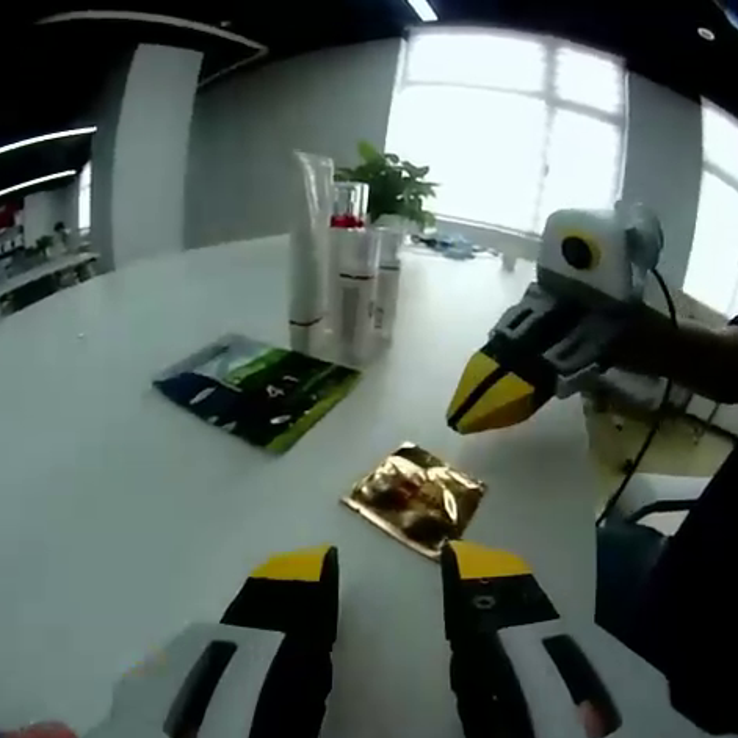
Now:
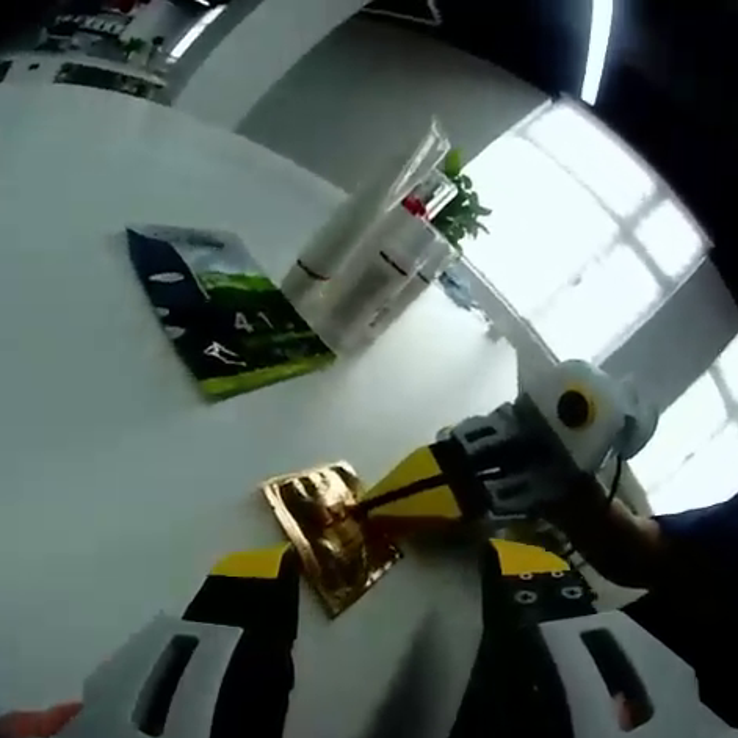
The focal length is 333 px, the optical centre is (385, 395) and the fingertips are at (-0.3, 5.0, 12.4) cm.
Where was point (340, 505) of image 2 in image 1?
[414, 476]
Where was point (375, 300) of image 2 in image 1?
[360, 310]
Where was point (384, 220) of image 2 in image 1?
[329, 246]
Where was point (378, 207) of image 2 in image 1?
[315, 241]
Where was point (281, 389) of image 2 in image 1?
[330, 418]
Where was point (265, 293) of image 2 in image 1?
[282, 360]
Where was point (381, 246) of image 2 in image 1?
[339, 269]
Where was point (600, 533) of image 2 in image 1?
[684, 358]
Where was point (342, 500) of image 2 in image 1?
[414, 473]
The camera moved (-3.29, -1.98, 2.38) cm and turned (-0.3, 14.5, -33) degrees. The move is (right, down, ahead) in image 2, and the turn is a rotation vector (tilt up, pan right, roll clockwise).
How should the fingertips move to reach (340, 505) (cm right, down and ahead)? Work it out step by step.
In image 1: (414, 476)
Lens distortion: small
Corrected for the turn = (414, 476) rotated by (0.3, -14.5, 33) degrees = (284, 455)
Parallax in x = 284 - 340 = -56 px
Pixels from centre = 284 - 385 = -101 px
Depth = (focal length * move right - pixels from centre * move ahead) / parallax = (333 * (-3.29) - (-101) * 2.38) / (-56) = (-1095.57 - (-240.38)) / (-56) = -855.19 / (-56) = 15.3 cm
Right of the camera ~ -2.2 cm
Down from the camera ~ 5.3 cm
From the fingertips = (right, down, depth) - fingertips = (-2.2, 5.3, 15.3) - (-0.3, 5.0, 12.4) = (-1.9, 0.3, 2.9) cm
Between the fingers? no
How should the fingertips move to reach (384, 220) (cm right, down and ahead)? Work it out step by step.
In image 1: (329, 246)
Lens distortion: too large to triangulate
Depth by eye ~ 23.5 cm
Right of the camera ~ -0.1 cm
Down from the camera ~ -13.7 cm
From the fingertips = (right, down, depth) - fingertips = (-0.1, -13.7, 23.5) - (-0.3, 5.0, 12.4) = (0.2, -18.7, 11.1) cm
Between the fingers? no
